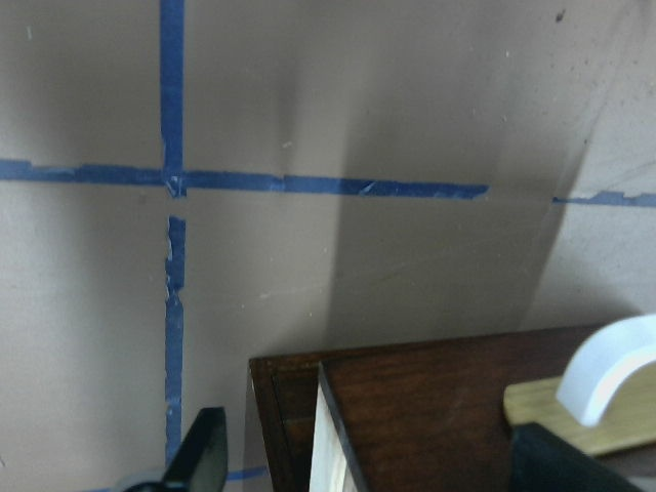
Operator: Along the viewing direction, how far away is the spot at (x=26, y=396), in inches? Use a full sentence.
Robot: The distance from the camera to the spot at (x=26, y=396) is 10.9 in.
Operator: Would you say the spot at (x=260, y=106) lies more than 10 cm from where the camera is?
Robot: Yes.
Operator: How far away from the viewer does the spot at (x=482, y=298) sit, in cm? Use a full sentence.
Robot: The estimated depth of the spot at (x=482, y=298) from the camera is 34.1 cm.
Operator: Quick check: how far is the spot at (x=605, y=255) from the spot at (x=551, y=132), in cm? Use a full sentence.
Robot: The actual distance between the spot at (x=605, y=255) and the spot at (x=551, y=132) is close to 12.4 cm.
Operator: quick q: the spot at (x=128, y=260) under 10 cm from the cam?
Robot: No.
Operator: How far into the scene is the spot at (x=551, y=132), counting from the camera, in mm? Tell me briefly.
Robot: The spot at (x=551, y=132) is at a depth of 287 mm.
